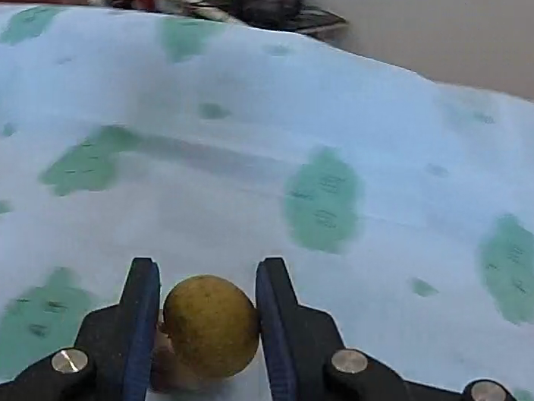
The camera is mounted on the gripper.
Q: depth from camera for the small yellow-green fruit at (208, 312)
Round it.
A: 11 centimetres.
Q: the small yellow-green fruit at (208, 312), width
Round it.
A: 2 centimetres.
